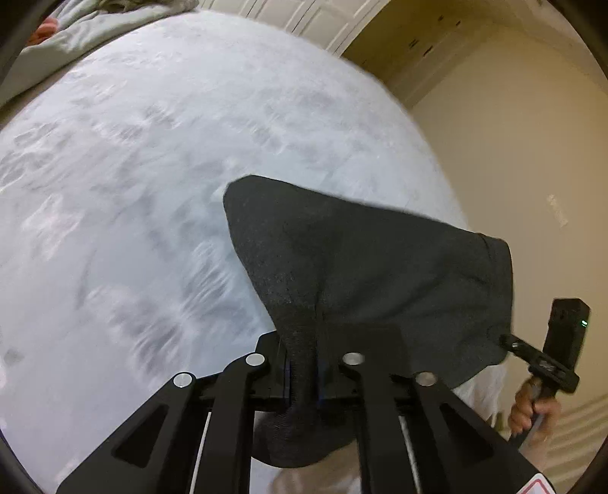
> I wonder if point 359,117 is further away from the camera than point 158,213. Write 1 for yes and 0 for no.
1
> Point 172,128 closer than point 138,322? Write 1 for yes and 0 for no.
0
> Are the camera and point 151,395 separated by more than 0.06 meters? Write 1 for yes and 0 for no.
1
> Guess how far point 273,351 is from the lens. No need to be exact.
approximately 0.09 meters
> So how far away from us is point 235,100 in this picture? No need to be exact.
approximately 0.33 meters
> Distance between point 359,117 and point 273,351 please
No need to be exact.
approximately 0.66 meters
